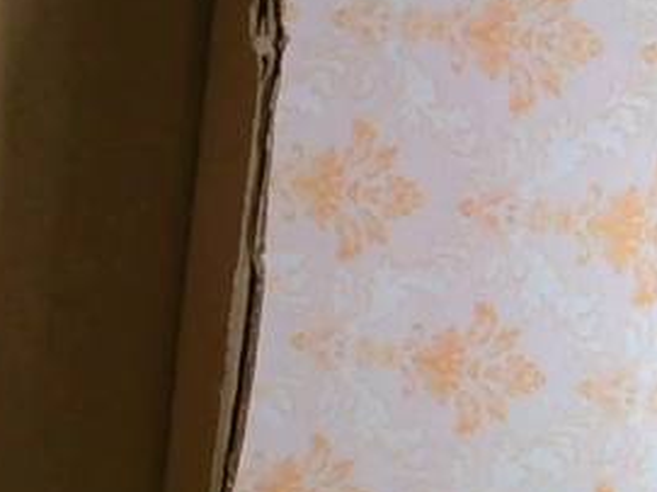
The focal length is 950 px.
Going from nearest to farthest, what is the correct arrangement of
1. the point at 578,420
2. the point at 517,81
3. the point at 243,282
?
the point at 243,282, the point at 517,81, the point at 578,420

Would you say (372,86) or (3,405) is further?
(372,86)

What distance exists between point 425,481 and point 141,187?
34.8 cm

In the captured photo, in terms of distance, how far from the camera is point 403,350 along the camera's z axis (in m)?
0.425

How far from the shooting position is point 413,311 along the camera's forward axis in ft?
1.381

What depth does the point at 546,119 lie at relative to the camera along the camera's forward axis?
1.321 feet

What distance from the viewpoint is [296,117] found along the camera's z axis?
16.01 inches

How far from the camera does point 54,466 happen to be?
11.6 centimetres

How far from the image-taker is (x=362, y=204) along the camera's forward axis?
413mm

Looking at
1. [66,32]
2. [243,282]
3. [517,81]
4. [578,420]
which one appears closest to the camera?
[243,282]

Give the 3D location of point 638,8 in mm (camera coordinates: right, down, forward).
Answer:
(123, -95, 392)

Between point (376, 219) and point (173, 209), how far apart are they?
303 millimetres

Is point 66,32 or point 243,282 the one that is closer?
point 243,282

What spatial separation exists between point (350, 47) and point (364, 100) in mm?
23

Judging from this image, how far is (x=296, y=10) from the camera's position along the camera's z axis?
39.7 centimetres

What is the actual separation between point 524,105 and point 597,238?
64 mm

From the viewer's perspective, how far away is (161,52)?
11.0 cm

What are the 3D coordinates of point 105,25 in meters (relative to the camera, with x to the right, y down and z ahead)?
(-0.026, -0.026, 0.108)

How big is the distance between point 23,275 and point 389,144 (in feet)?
1.000

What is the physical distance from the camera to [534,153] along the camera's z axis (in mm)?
405

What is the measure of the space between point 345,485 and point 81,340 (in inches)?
13.37

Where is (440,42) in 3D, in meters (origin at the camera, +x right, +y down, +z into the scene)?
(0.045, -0.085, 0.398)

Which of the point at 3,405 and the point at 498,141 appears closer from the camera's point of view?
the point at 3,405
